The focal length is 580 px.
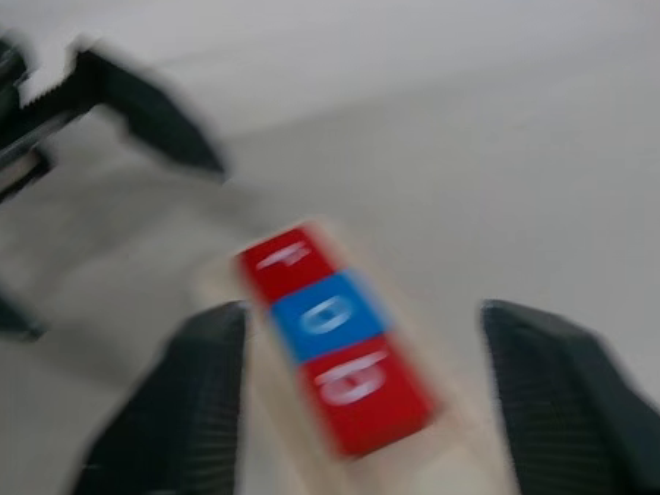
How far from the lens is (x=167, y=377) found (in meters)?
0.074

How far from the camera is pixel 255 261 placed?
0.713 ft

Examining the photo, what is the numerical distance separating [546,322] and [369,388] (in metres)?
0.090

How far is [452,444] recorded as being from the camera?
0.529ft

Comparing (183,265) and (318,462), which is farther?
(183,265)

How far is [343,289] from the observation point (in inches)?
7.89

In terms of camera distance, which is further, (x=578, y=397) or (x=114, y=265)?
(x=114, y=265)

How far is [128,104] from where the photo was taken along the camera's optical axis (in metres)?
0.197

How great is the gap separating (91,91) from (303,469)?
5.82 inches

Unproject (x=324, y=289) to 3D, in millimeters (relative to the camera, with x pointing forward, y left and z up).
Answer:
(202, 2, -15)

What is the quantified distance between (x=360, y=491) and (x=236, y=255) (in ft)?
0.335

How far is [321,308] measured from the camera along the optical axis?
196 mm

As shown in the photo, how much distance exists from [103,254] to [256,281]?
81mm

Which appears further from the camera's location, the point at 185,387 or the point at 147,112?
the point at 147,112

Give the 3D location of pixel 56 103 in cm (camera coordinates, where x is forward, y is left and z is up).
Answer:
(20.4, 9.8, 5.2)

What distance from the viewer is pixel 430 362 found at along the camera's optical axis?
0.182 metres

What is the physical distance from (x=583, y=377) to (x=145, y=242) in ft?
0.683

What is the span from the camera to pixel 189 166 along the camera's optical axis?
19.3cm

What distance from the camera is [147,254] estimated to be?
0.794 feet

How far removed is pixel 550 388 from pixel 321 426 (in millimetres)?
106

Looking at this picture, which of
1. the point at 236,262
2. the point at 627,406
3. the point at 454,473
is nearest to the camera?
the point at 627,406

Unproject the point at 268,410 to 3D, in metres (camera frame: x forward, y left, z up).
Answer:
(0.179, 0.019, -0.051)

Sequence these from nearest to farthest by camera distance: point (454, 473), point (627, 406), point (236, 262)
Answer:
point (627, 406), point (454, 473), point (236, 262)
